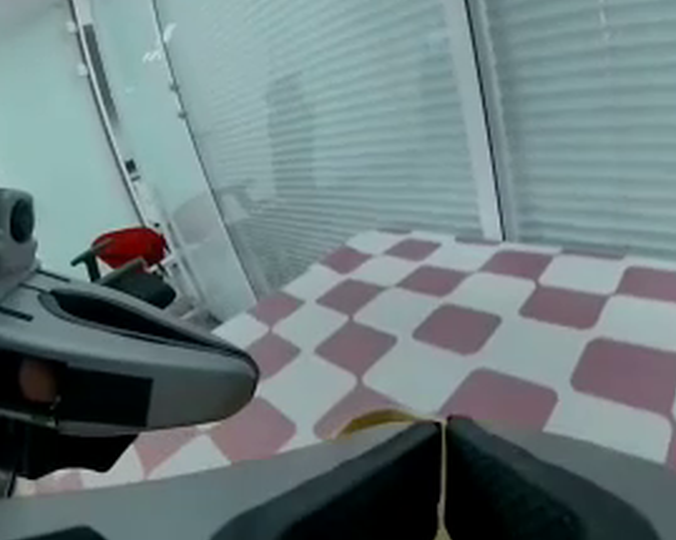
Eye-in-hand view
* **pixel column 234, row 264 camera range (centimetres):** 154
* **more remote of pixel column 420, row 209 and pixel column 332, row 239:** pixel column 332, row 239
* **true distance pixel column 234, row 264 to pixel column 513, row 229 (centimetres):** 123
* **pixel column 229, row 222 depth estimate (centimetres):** 139
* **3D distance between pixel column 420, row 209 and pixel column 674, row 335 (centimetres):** 46
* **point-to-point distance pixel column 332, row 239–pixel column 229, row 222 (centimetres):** 61
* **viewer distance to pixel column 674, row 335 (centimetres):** 25
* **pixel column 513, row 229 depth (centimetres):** 51
